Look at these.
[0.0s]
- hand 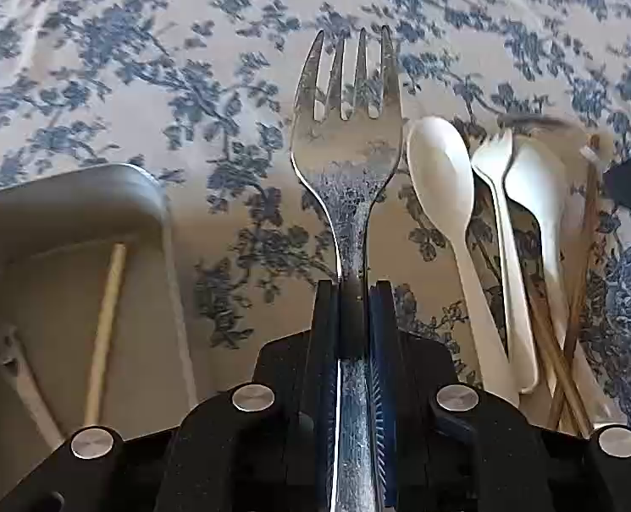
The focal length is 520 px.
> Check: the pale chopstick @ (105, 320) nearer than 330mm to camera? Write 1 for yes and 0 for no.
1
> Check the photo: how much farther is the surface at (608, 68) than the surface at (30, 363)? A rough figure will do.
95mm.
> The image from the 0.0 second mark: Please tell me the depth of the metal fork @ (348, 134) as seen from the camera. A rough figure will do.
144mm.
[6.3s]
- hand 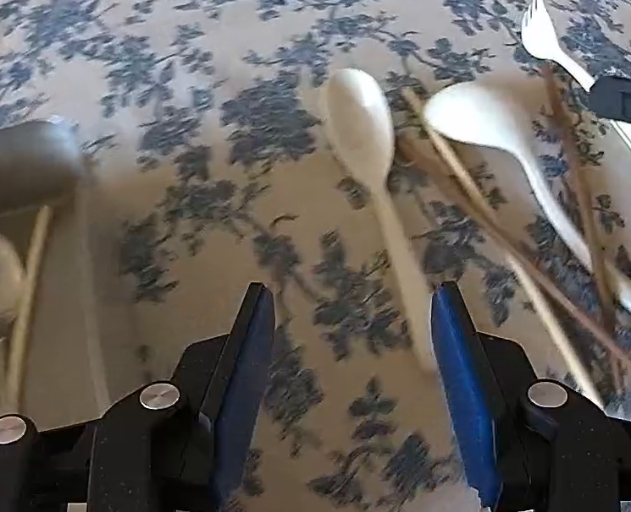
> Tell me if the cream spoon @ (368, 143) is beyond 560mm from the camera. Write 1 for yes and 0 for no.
0
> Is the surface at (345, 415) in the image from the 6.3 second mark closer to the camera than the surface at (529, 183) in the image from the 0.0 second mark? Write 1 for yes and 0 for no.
1
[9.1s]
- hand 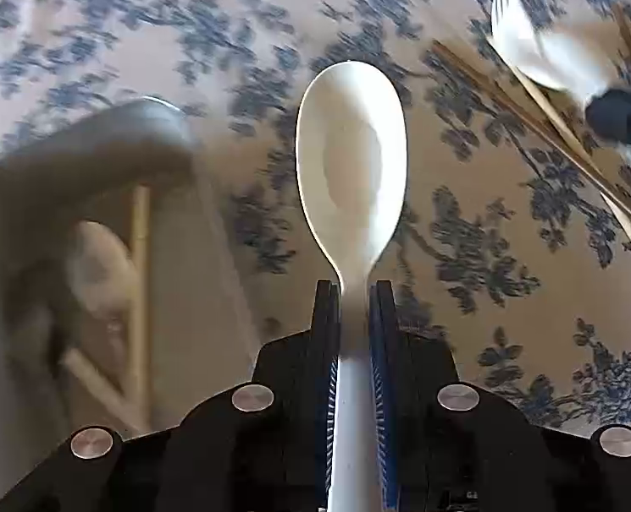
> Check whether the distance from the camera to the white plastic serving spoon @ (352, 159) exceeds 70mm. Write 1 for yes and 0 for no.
1
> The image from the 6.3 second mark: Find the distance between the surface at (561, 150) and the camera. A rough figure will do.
254mm.
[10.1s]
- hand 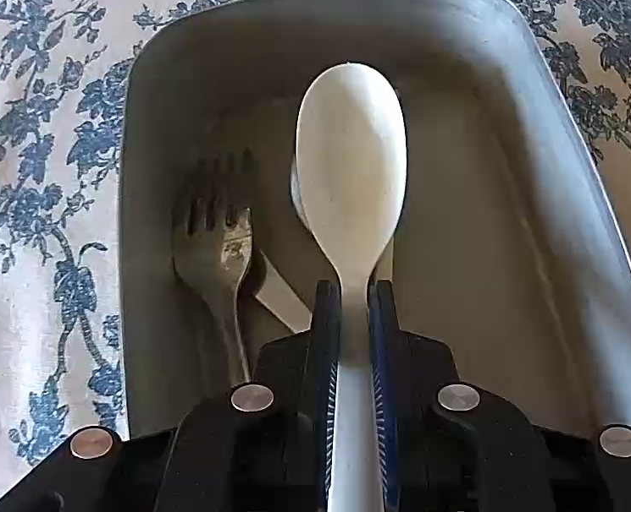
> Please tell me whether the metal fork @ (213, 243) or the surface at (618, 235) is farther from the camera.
The metal fork @ (213, 243).
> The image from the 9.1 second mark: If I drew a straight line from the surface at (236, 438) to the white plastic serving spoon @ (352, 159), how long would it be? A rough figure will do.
93mm.
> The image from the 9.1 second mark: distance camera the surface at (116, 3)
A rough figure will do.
311mm.
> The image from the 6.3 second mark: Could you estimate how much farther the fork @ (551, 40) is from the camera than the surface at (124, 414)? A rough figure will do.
143mm.
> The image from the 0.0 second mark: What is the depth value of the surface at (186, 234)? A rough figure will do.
257mm.
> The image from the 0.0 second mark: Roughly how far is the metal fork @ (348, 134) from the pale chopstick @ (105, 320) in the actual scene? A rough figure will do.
152mm.
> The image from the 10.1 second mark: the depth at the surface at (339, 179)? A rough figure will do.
144mm.
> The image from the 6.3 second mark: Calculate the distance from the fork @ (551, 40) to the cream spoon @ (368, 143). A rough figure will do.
107mm.
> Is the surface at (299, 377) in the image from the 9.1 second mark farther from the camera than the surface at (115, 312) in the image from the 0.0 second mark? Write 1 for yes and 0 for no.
0
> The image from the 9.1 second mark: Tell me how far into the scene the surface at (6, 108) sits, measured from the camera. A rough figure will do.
284mm.
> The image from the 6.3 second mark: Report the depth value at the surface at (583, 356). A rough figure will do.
198mm.
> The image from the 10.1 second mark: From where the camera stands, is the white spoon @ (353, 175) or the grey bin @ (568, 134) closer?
The grey bin.
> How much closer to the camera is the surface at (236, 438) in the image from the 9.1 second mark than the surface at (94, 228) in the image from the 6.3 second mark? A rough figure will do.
158mm.
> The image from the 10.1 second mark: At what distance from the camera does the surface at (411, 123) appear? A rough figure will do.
185mm.
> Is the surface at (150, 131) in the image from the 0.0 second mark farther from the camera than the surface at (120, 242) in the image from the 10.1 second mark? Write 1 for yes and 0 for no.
1
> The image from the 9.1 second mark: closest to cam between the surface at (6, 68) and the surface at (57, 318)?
The surface at (57, 318).
